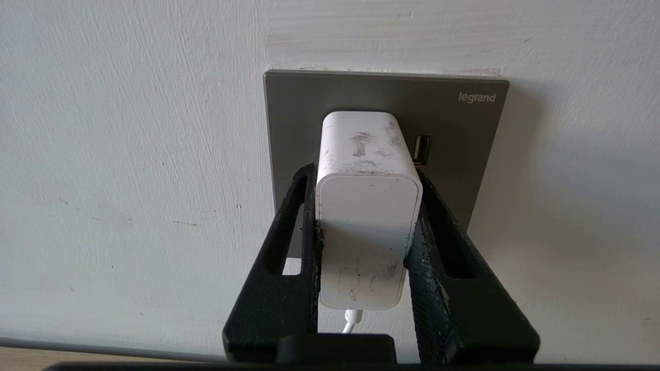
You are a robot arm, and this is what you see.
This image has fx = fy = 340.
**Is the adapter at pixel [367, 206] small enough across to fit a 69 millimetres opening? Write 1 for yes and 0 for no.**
1

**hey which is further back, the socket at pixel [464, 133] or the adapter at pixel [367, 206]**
The more distant is the socket.

